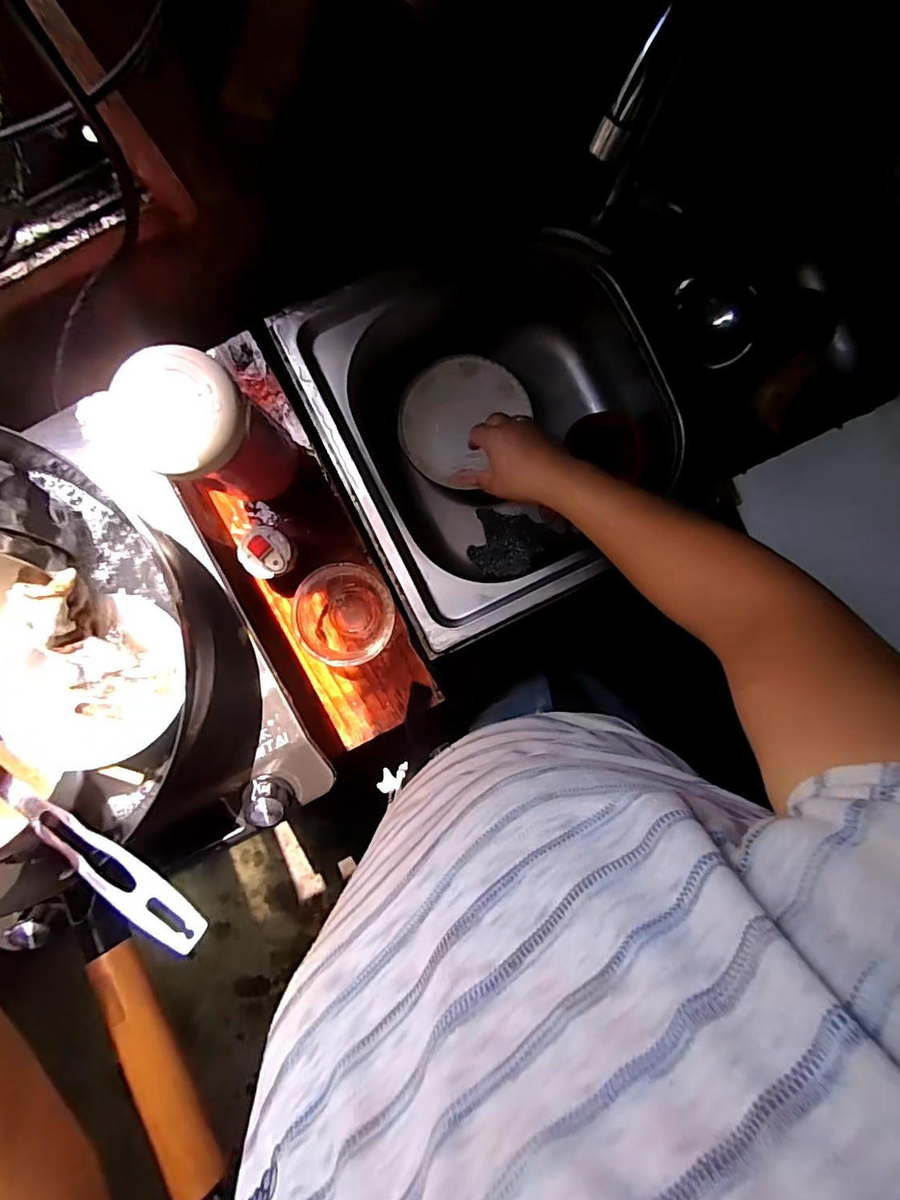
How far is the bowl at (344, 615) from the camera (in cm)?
48.6
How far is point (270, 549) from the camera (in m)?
0.460
